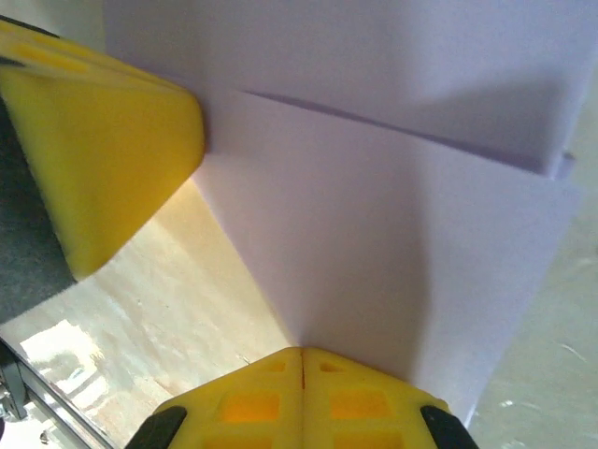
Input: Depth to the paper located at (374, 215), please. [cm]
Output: 7.0 cm
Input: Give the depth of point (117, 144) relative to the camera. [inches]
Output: 2.4 in
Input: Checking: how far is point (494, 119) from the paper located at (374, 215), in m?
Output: 0.026 m
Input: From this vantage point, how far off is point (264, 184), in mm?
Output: 82 mm
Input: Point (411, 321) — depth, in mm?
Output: 73 mm
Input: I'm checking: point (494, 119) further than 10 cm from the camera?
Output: no
